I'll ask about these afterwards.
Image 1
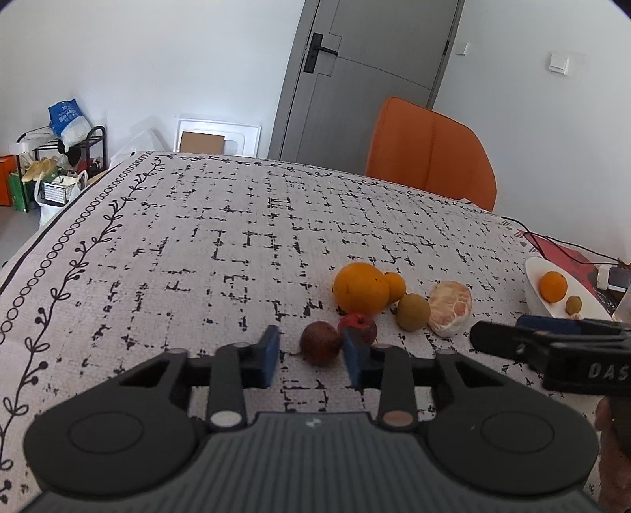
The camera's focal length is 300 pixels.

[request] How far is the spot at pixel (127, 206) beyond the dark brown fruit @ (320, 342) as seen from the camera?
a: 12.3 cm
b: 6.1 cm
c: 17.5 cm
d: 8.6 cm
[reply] d
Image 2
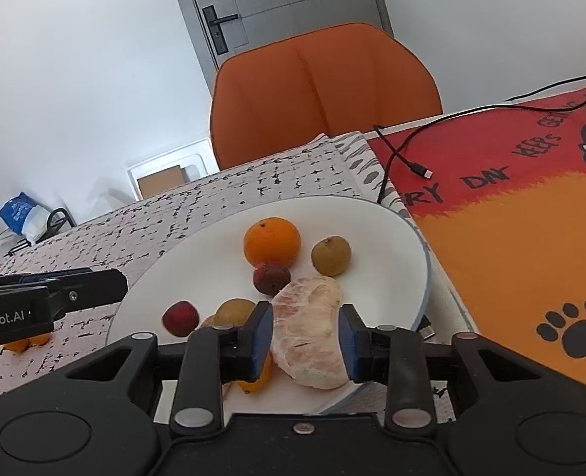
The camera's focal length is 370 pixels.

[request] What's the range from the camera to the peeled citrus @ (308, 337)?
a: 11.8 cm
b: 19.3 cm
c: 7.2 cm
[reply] b
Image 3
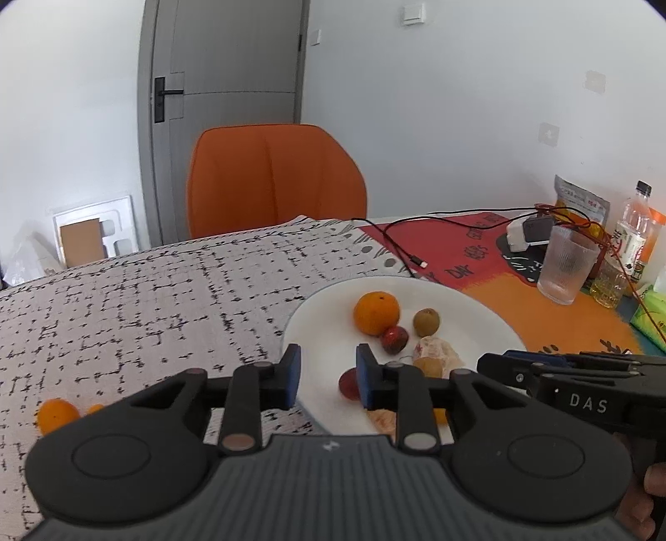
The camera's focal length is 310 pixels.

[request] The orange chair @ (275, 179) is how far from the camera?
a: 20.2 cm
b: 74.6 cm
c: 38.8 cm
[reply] b
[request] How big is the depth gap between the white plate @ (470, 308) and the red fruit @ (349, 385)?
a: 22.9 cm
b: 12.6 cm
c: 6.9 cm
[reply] c
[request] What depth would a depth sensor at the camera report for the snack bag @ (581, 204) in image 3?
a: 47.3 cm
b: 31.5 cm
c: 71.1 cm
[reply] a
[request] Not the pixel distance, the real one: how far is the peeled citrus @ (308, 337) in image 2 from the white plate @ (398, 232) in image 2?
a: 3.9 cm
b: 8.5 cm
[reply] b
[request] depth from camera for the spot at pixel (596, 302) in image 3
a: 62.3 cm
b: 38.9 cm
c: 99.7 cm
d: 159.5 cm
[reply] b
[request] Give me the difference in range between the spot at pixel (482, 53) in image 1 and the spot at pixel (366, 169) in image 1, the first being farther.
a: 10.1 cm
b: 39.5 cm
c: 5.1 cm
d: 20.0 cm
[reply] b
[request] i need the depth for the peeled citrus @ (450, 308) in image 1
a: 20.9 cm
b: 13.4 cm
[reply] a
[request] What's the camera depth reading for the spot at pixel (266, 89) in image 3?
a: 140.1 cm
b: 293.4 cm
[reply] a
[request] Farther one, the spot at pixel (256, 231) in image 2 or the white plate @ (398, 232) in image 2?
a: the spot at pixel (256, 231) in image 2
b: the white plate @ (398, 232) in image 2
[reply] a
